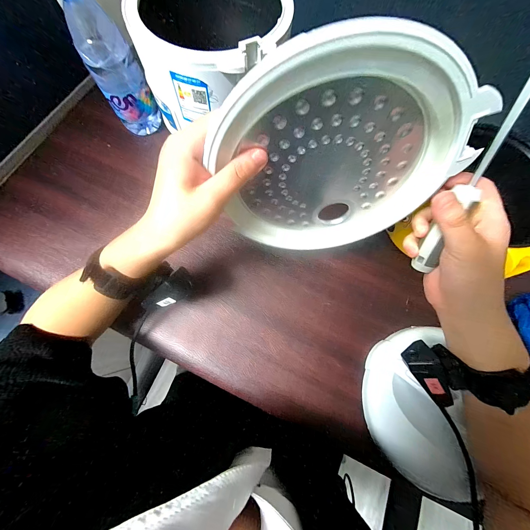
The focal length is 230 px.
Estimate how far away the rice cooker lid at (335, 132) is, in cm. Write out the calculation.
Endpoints: (236, 227), (455, 42)
Real size ≈ 24.8 cm
Size in the image = √((455 - 236)² + (227 - 42)²) = 287 px
Depth = focal length × real size / size in the image = 230 × 24.8 / 287 = 19.9 cm
